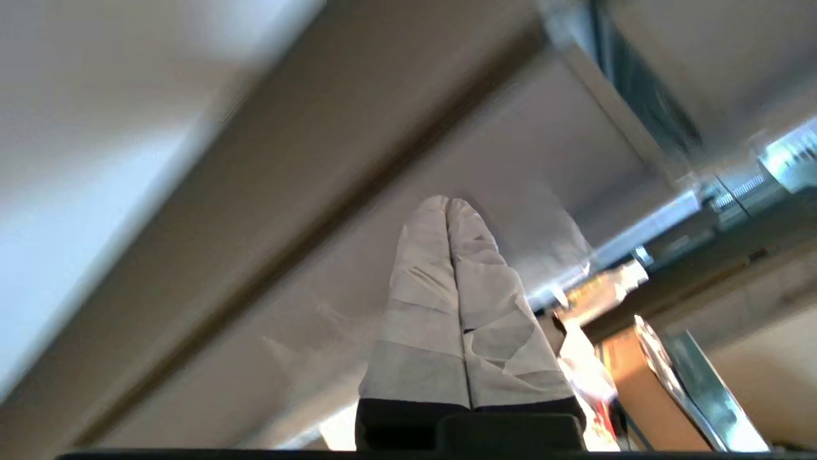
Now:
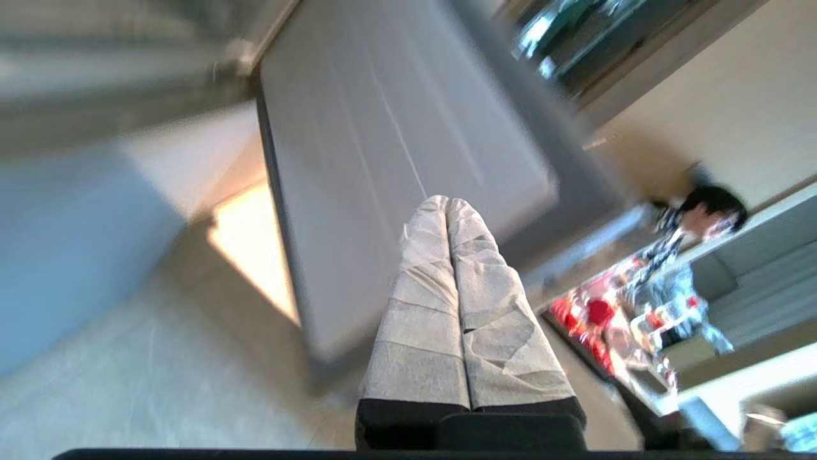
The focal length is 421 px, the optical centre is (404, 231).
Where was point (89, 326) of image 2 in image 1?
out of view
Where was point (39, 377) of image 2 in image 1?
out of view
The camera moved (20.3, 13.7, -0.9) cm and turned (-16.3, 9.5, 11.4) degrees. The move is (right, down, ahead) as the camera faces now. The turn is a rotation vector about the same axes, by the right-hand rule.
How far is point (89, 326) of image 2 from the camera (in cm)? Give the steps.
Match in image 1: out of view, so can't triangulate
Estimated depth ≈ 88.2 cm
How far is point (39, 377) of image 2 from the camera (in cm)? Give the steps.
Match in image 1: out of view, so can't triangulate
Estimated depth ≈ 80.3 cm
